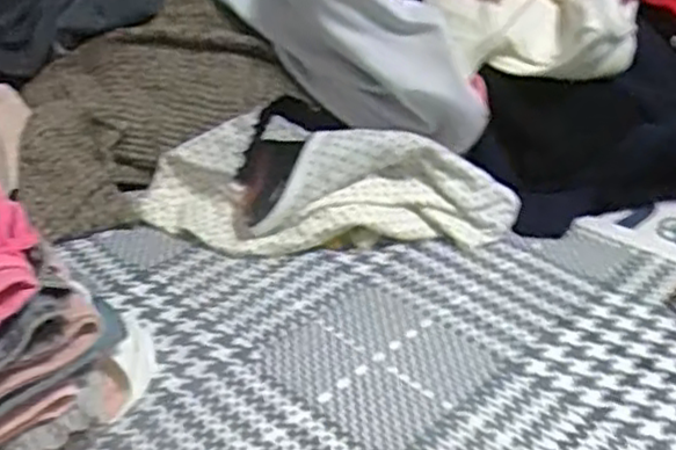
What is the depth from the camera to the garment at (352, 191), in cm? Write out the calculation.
Edge pixels: (156, 167), (512, 222)
Real span across the line of sight ≈ 36.4 cm
Span in the image = √((512 − 156)² + (222 − 167)²) = 360 px
Focal length ≈ 810 px
Distance = focal length × real span / span in the image = 810 × 36.4 / 360 = 81.9 cm
